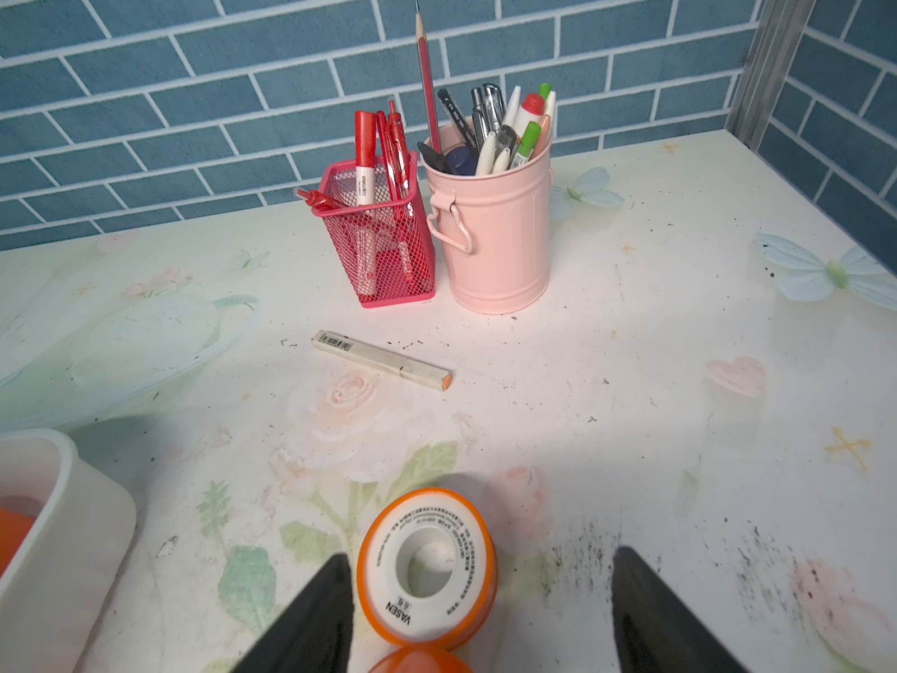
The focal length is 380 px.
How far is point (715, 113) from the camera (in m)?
0.490
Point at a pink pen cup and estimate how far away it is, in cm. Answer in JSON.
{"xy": [486, 218], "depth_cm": 26.4}
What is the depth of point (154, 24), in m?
0.392
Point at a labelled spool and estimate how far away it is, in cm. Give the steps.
Pixel: (434, 608)
Edge pixels: (357, 563), (497, 572)
Apparent size = √((497 - 357)² + (572 - 563)²) = 140 px
True size ≈ 7.4 cm
Distance = focal length × true size / apparent size = 380 × 7.4 / 140 = 20.1 cm
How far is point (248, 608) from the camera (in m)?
0.218
